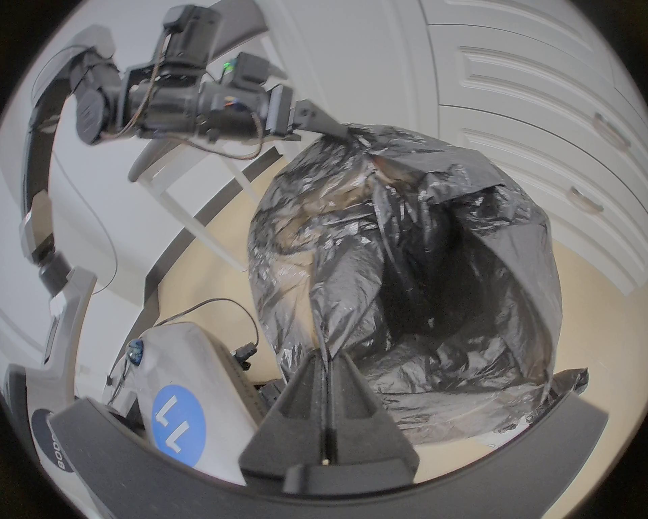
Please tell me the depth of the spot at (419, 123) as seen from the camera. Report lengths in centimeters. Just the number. 33.5
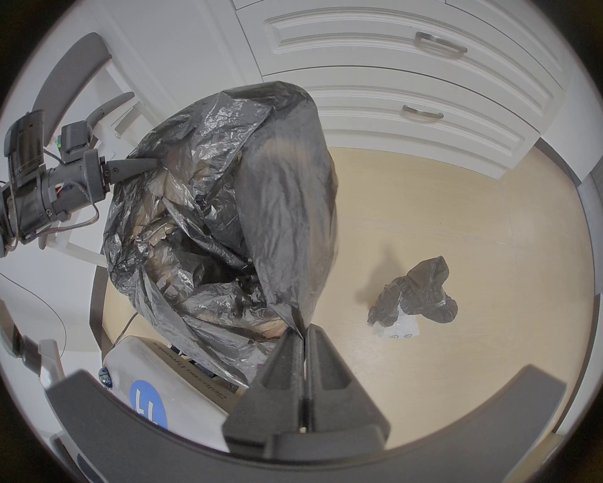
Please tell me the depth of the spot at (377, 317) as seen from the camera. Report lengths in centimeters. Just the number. 25.3
